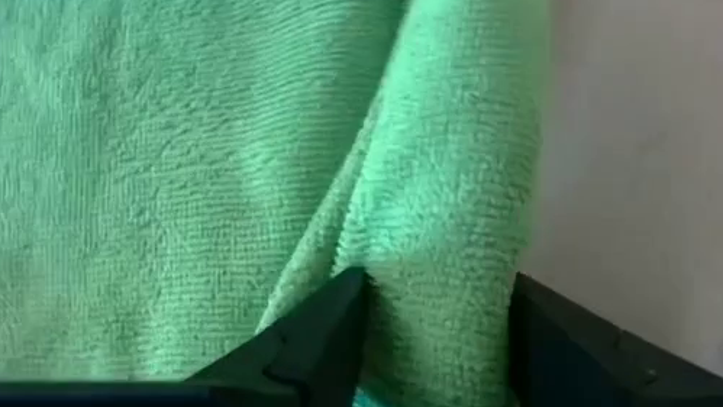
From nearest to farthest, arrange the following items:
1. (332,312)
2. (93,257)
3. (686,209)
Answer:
(332,312) < (686,209) < (93,257)

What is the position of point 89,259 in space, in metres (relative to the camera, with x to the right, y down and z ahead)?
(-0.078, 0.016, 0.141)

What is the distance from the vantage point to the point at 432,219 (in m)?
0.091

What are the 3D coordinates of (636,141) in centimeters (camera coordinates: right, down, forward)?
(7.2, -1.6, 11.7)

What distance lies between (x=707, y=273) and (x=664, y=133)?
3.7cm

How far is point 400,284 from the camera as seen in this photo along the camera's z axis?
9.2 cm

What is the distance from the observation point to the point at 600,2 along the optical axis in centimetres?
12.6

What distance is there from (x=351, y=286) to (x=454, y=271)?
2.1 cm

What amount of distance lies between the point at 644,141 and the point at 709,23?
0.126ft

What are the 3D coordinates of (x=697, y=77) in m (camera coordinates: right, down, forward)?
(0.089, -0.033, 0.118)

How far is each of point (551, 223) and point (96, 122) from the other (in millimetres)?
135

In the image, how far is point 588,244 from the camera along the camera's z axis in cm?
11.4

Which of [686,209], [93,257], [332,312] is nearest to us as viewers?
[332,312]

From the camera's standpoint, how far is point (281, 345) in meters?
0.069

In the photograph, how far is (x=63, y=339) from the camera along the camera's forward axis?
0.137 m

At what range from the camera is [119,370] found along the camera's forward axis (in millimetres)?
131

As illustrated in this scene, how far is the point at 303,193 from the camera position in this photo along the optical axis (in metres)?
0.124

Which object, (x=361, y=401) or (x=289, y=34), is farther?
(x=289, y=34)

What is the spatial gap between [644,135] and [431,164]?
65 mm

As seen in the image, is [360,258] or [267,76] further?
[267,76]

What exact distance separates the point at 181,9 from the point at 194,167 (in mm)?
50

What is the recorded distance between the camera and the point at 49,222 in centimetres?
14.5

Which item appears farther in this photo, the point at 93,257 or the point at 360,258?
the point at 93,257
